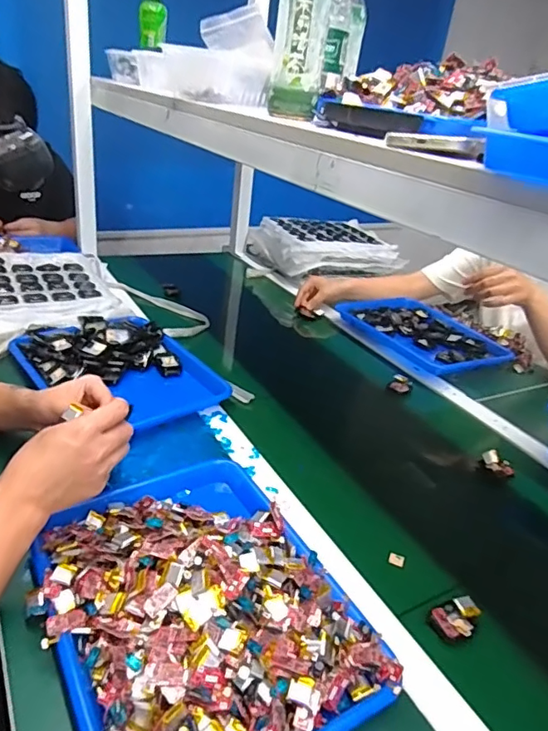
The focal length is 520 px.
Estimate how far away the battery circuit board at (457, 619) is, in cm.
52.6
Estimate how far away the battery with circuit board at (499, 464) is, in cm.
76.6
